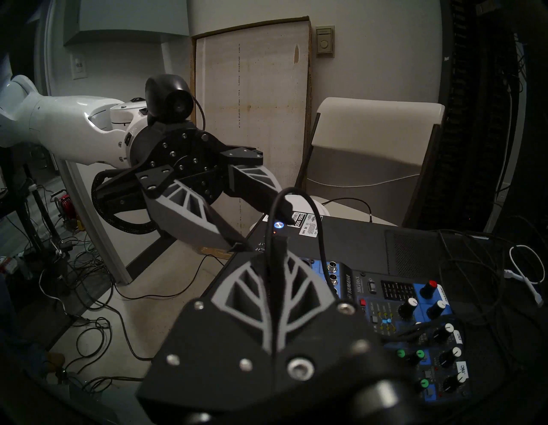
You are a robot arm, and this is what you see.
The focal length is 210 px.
The picture puts pixel 139,286 at a depth of 1.06 meters.
The range from the camera to pixel 134,379 is 0.64 meters.
The camera sees the small blue-and-black Yamaha mixer at pixel 409,314 at a depth of 0.18 meters.
The real-world distance between pixel 139,286 and the small blue-and-black Yamaha mixer at pixel 409,314 is approximately 1.28 meters.
Pixel 235,89 sits 0.99 meters from the camera.
Along the camera's viewing axis, pixel 77,173 is 0.78 meters out.
The estimated depth of pixel 383,48 from the camera is 0.80 meters.
